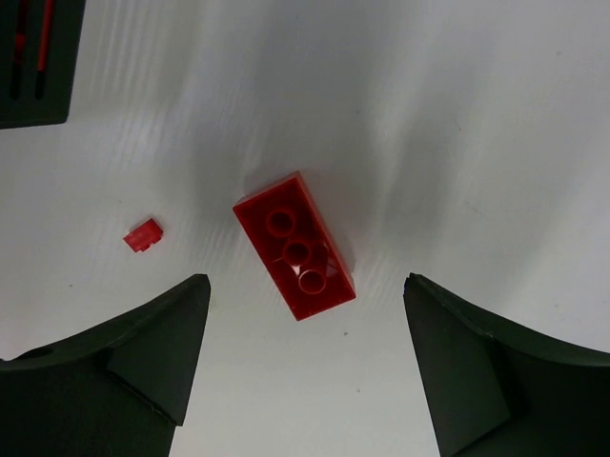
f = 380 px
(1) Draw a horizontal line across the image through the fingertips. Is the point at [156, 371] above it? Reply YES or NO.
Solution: NO.
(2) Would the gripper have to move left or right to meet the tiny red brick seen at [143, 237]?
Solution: Left.
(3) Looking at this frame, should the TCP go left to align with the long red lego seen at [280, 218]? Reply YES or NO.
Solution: YES.
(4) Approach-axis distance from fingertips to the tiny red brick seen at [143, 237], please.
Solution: 0.040m.
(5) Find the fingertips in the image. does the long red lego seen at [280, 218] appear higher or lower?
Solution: Higher.
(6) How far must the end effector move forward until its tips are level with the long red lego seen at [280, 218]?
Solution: 0.033m.
